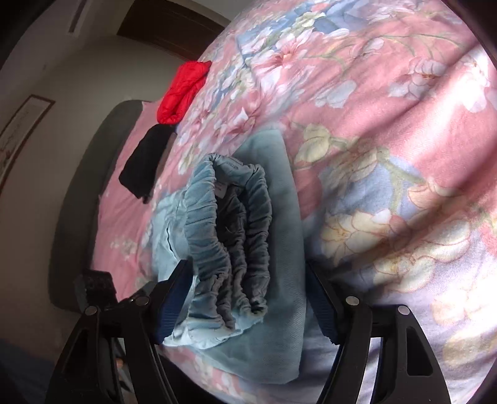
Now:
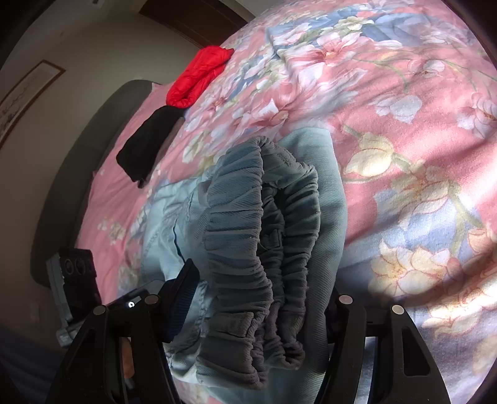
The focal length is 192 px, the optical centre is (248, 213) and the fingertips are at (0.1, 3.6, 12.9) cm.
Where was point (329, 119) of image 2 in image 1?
[281, 119]
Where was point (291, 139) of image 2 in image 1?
[248, 144]
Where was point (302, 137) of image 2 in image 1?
[255, 141]
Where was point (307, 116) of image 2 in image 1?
[268, 119]
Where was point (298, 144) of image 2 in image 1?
[253, 148]
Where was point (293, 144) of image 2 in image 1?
[250, 148]
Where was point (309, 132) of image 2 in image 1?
[260, 135]
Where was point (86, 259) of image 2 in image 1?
[106, 278]
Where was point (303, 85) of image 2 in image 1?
[265, 91]
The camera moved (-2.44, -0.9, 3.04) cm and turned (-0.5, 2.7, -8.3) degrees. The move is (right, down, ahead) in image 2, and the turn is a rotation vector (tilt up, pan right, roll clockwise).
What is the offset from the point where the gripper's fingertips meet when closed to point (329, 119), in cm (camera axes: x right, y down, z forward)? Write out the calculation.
Match in image 1: (281, 119)
Lens distortion: too large to triangulate
Estimated depth: about 11.8 cm
Right of the camera: about 5.9 cm
Down from the camera: about -6.8 cm
From the fingertips = (right, down, depth) - fingertips = (5.9, -6.8, 11.8) - (0.1, 3.6, 12.9) = (5.8, -10.4, -1.1) cm
Is that point where the fingertips would close? no
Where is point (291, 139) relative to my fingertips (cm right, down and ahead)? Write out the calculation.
Match in image 1: (248, 144)
Lens distortion: small
Without the rotation = (248, 144) rotated by (0.5, -2.7, 8.3) degrees = (249, 142)
Parallax in x = 249 - 291 = -42 px
Pixels from centre = 249 - 248 = 1 px
Depth = (focal length * move right - pixels from centre * move ahead) / parallax = (192 * (-2.44) - 1 * 3.04) / (-42) = (-468.48 - 3.04) / (-42) = -471.52 / (-42) = 11.2 cm
Right of the camera: about 2.7 cm
Down from the camera: about -4.6 cm
From the fingertips = (right, down, depth) - fingertips = (2.7, -4.6, 11.2) - (0.1, 3.6, 12.9) = (2.6, -8.2, -1.7) cm
Is that point where the fingertips would close? no
